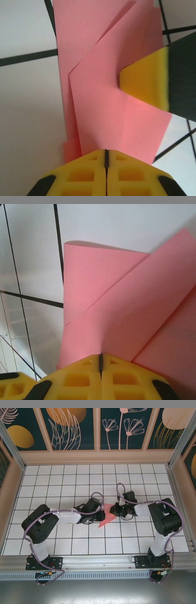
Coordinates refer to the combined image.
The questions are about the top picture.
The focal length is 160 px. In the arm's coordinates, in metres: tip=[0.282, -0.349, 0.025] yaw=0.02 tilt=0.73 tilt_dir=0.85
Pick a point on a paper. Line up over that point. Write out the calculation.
Paper: pixel (105, 102)
Where the gripper would land: (94, 151)
Error right in the image ≈ 0.008 m
Error up in the image ≈ 0.033 m
Image right, in the arm's axes = (cos(yaw), sin(yaw)) = (cos(0.02), sin(0.02)) = (1.000, 0.020)
Image up, in the arm's axes = (-sin(yaw), cos(yaw)) = (-0.020, 1.000)
Move = error right × image right + error up × image up = 0.008 × (1.000, 0.020) + 0.033 × (-0.020, 1.000) = (0.007, 0.033) m
Goal = tip + move = (0.282, -0.349) + (0.007, 0.033) = (0.289, -0.316) m
Distance to move = √(0.007² + 0.033²) = 0.034 m
Lined up to begin with (within 0.02 m)? 0.034 ≥ 0.02, so no
